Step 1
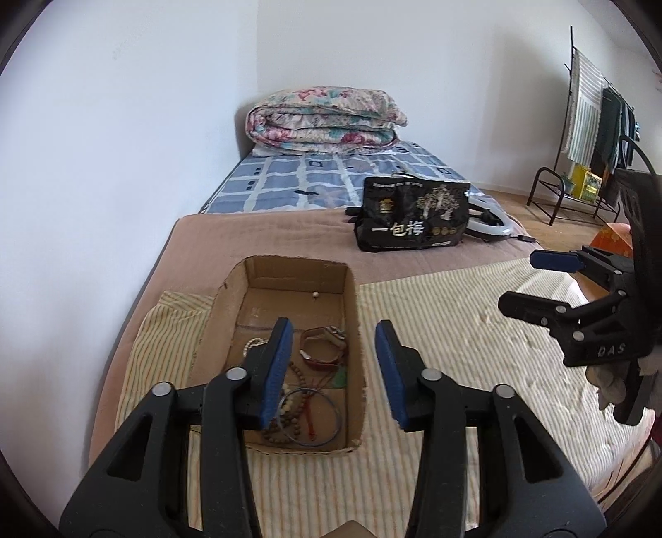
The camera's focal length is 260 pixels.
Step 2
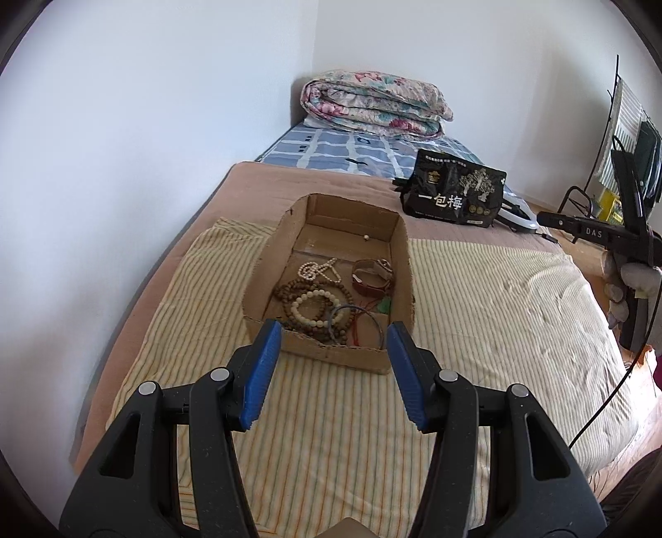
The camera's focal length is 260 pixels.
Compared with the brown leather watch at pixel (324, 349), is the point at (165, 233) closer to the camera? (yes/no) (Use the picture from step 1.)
no
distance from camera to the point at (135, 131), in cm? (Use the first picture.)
33.2
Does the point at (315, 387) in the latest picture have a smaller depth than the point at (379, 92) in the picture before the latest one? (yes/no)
yes
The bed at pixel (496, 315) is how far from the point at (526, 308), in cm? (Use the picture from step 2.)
8.4
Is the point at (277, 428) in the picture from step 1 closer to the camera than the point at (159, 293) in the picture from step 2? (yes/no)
yes
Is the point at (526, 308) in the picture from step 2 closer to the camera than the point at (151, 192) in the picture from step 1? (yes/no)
yes
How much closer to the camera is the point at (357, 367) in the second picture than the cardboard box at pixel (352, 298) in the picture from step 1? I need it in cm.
7.7
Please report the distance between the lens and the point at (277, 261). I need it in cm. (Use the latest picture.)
33.5
